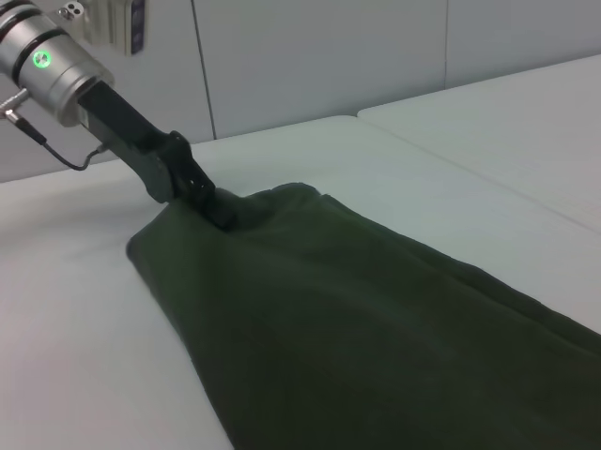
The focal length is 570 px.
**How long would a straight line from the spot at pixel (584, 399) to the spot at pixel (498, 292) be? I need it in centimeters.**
Approximately 10.8 centimetres

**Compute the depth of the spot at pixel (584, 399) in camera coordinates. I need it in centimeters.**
Approximately 31.2 centimetres

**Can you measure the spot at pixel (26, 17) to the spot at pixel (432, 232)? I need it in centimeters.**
Approximately 38.6 centimetres

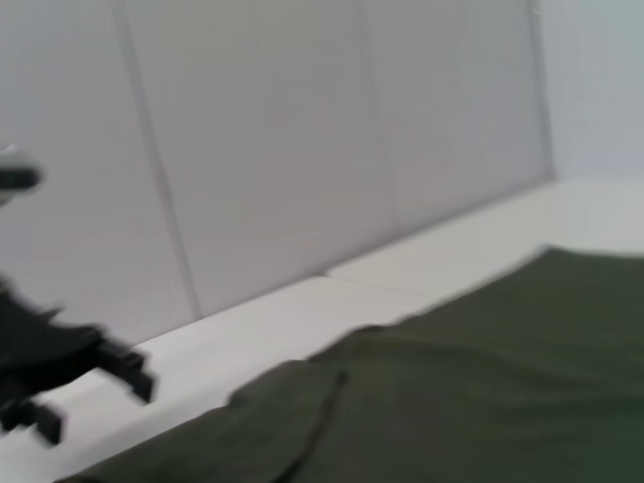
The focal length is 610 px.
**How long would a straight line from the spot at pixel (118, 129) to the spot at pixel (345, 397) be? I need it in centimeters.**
Approximately 48.1 centimetres

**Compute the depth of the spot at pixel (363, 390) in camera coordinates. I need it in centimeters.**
Approximately 53.1 centimetres

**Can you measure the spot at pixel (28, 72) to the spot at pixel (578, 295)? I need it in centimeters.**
Approximately 67.3 centimetres

